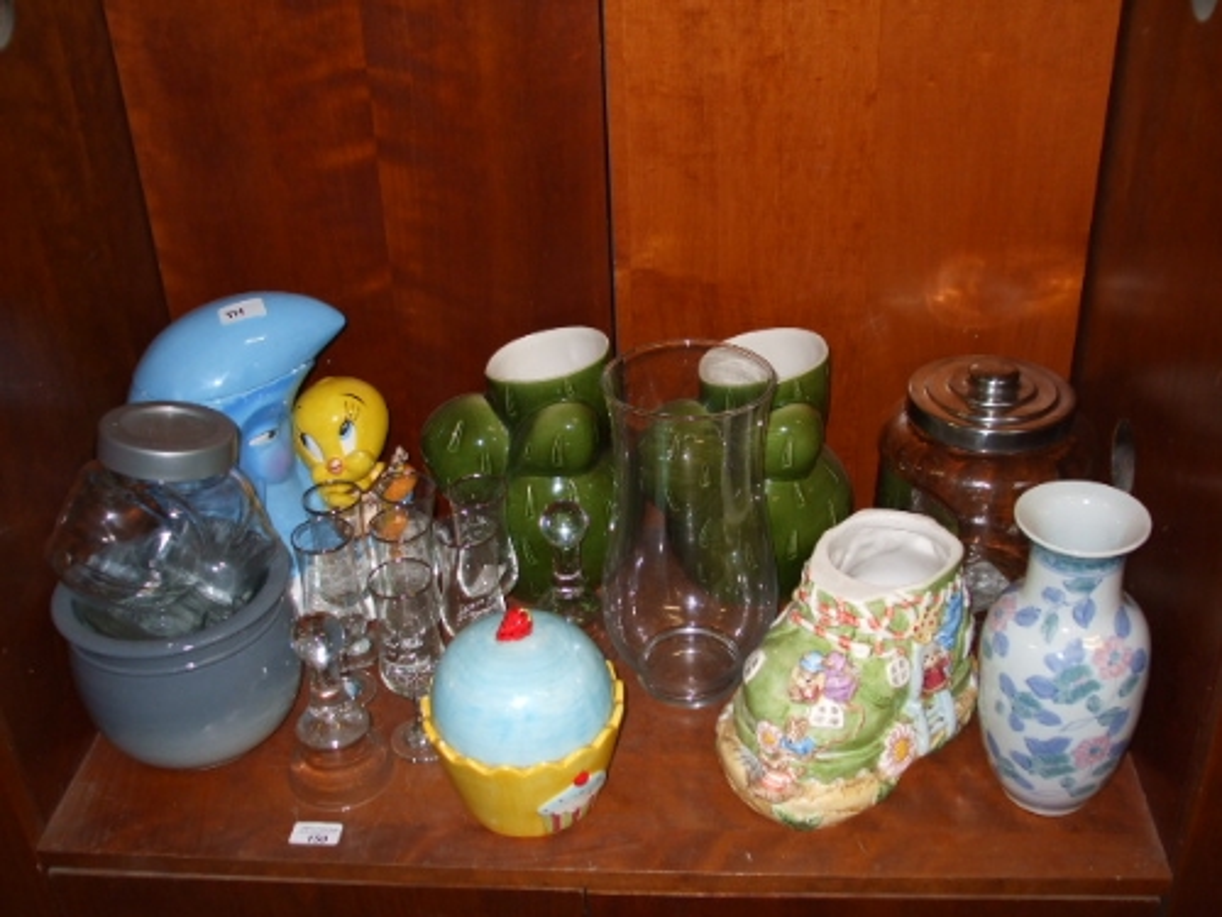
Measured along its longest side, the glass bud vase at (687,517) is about 0.27 m.
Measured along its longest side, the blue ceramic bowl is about 0.16 m.
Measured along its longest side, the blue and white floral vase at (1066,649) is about 0.22 m.
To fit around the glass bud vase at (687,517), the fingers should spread 0.11 m.
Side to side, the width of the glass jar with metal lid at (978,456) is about 0.15 m.
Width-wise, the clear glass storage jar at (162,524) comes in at 0.17 m.
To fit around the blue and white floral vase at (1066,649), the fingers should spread 0.11 m.
